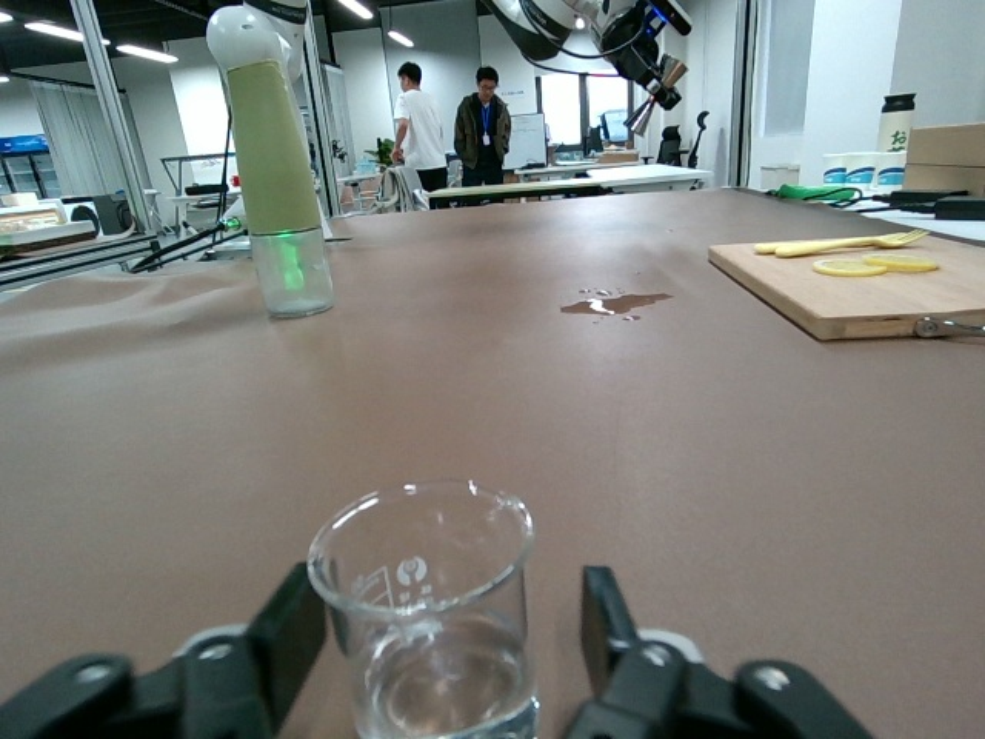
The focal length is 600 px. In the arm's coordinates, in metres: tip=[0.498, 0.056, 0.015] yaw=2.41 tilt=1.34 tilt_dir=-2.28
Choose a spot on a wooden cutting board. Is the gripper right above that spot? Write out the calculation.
Wooden cutting board: at (828, 307)
Where the gripper would land: (466, 654)
Error right in the picture ≈ 0.251 m
Error up in the picture ≈ 0.275 m
Picture right, in the arm's axes = (cos(yaw), sin(yaw)) = (cos(2.41), sin(2.41)) = (-0.744, 0.668)
Picture up, in the arm's axes = (-sin(yaw), cos(yaw)) = (-0.668, -0.744)
Move = error right × picture right + error up × picture up = 0.251 × (-0.744, 0.668) + 0.275 × (-0.668, -0.744) = (-0.370, -0.037) m
Goal = tip + move = (0.498, 0.056) + (-0.370, -0.037) = (0.128, 0.019) m
Distance to move = √((-0.370)² + (-0.037)²) = 0.372 m
Lined up (within 0.02 m)? 0.372 ≥ 0.02, so no
